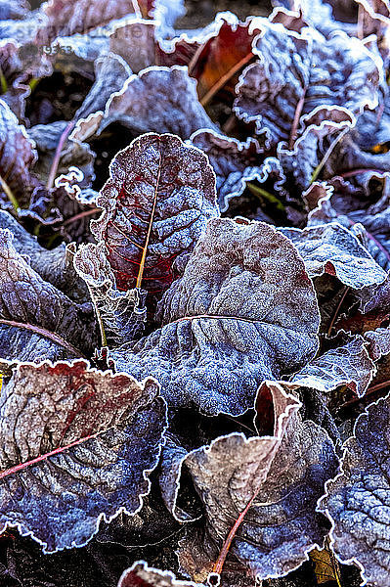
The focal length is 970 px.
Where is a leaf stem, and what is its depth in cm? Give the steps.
Location: (149, 228)
Edge pixels: (138, 288), (160, 153)
Apparent size = sqrt((160 - 138)^2 + (288 - 153)^2) = 137 px
Real size ≈ 9.0 cm
Depth = focal length * real size / apparent size = 970 * 9.0 / 137 = 63.7 cm
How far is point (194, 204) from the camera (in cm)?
62.3
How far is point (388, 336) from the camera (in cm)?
60.5
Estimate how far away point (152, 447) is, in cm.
55.5
